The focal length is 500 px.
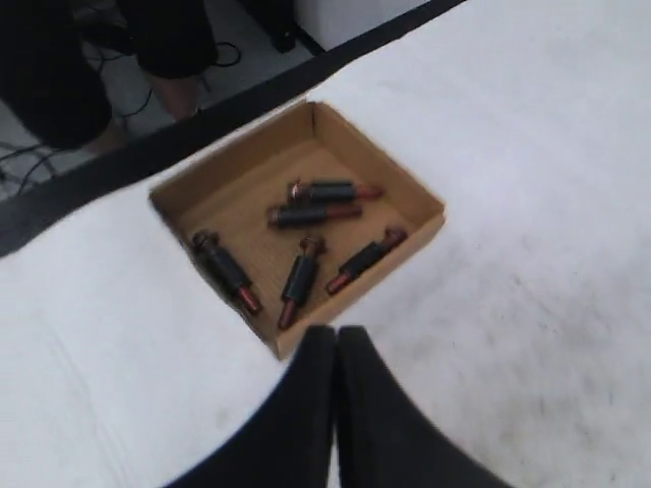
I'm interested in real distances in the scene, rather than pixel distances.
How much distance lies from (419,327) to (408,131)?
0.17 metres

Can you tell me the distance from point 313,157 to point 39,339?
0.769ft

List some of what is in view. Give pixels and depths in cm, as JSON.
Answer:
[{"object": "cardboard box", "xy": [245, 183], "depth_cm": 39.6}]

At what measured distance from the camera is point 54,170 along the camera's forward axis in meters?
1.25

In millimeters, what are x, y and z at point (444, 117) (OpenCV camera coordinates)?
(101, -90, 432)

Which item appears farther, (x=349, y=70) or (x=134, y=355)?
(x=349, y=70)

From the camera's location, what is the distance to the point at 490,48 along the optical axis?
0.47 metres

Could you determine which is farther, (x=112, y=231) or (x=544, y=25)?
(x=544, y=25)

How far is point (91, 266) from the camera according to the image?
362mm

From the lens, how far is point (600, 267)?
0.37 m

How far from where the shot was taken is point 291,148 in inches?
16.20

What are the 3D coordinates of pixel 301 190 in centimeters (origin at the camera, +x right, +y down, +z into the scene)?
(-1.9, -2.4, 38.1)

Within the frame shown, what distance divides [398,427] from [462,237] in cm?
31.8

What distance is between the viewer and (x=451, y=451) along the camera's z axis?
70 mm

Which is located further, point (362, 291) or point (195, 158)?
point (195, 158)

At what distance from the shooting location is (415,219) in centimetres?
37.6

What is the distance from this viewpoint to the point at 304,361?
0.318 ft

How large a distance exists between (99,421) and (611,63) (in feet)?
1.66
